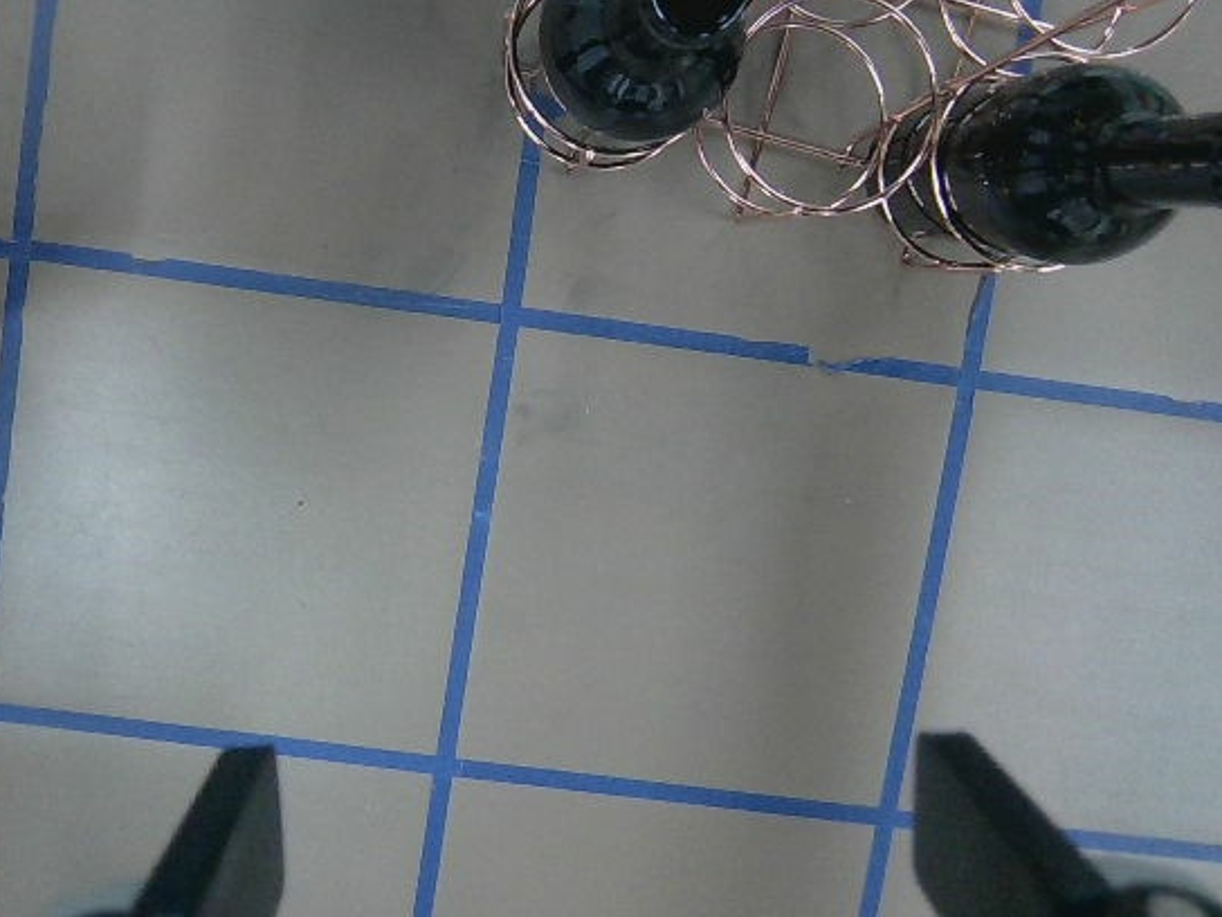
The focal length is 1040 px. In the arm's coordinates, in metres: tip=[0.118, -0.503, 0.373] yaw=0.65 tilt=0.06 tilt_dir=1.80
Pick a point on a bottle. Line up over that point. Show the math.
Bottle: at (645, 19)
Spot straight below the gripper: (521, 462)
Offset right in the picture ≈ 0.027 m
Offset up in the picture ≈ 0.148 m
Picture right, in the arm's axes = (cos(yaw), sin(yaw)) = (cos(0.65), sin(0.65)) = (0.796, 0.605)
Picture up, in the arm's axes = (-sin(yaw), cos(yaw)) = (-0.605, 0.796)
Move = offset right * picture right + offset up * picture up = 0.027 * (0.796, 0.605) + 0.148 * (-0.605, 0.796) = (-0.068, 0.134) m
Goal = tip + move = (0.118, -0.503) + (-0.068, 0.134) = (0.050, -0.369) m
Length of the move = sqrt((-0.068)^2 + 0.134^2) = 0.150 m
Lined up to begin with (within 0.02 m)? 0.150 >= 0.02, so no
